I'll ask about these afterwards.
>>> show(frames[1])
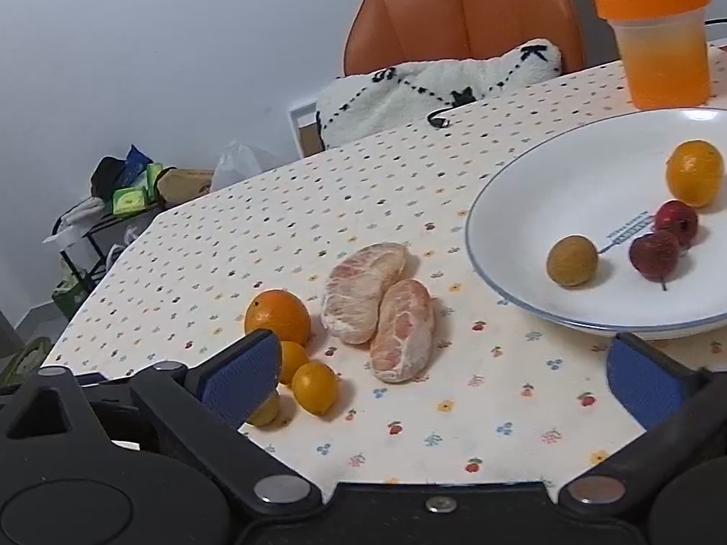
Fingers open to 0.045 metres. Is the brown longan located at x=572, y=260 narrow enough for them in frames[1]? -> yes
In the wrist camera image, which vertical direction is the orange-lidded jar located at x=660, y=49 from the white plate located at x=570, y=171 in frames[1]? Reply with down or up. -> up
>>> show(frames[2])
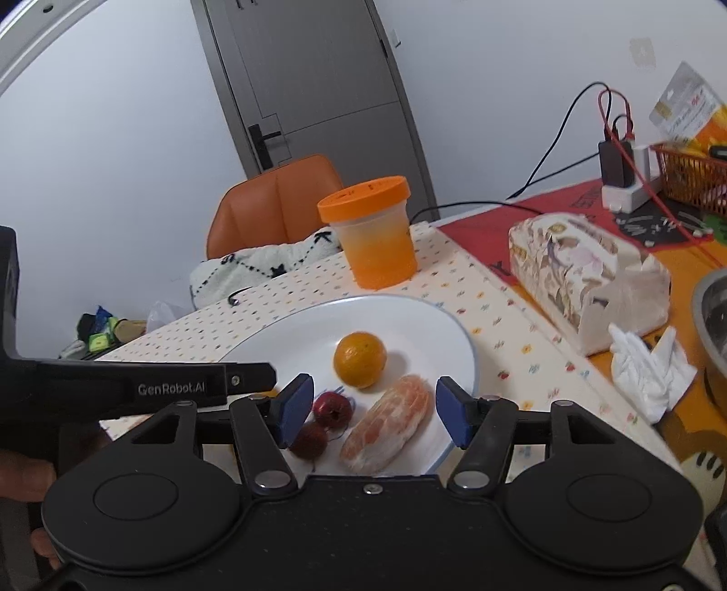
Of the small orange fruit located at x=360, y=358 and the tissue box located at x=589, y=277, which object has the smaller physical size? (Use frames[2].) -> the small orange fruit
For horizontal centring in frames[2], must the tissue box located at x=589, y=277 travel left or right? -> left
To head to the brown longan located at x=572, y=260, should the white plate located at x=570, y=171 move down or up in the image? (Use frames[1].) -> down
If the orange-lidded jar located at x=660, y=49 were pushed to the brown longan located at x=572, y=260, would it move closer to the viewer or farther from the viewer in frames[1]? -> closer
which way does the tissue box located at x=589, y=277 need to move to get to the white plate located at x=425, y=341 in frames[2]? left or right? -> left
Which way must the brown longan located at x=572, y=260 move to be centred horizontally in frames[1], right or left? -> left
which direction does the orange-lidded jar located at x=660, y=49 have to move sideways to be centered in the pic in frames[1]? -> left
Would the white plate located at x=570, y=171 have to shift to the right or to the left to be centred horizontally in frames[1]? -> left
